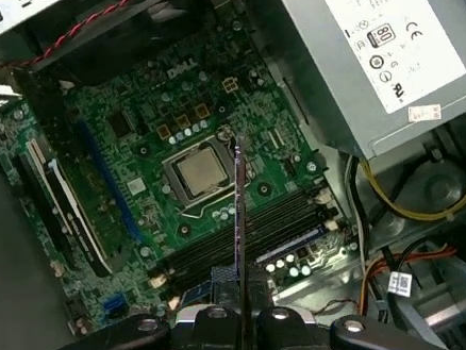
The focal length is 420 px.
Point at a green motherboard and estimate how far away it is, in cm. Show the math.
Location: (142, 142)
Opposite edges: (30, 222), (288, 104)
Size in pixels = √((288 − 30)² + (222 − 104)²) = 284 px
True size ≈ 24.2 cm
Distance from the camera = focal length × true size / size in pixels = 420 × 24.2 / 284 = 35.8 cm
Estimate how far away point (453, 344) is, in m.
0.341
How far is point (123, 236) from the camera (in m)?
0.329
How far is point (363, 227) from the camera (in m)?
0.337
